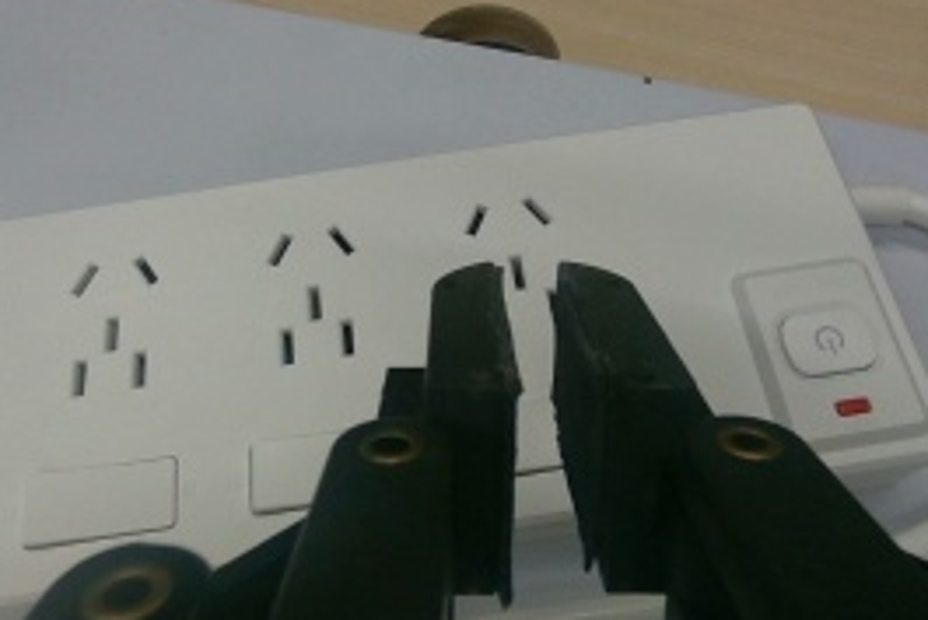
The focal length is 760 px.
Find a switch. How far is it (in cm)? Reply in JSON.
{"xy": [831, 345], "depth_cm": 15.0}
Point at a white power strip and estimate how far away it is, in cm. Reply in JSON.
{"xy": [246, 390], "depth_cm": 15.5}
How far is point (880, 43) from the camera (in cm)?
24.8
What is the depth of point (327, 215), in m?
0.173
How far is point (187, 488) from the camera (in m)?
0.147
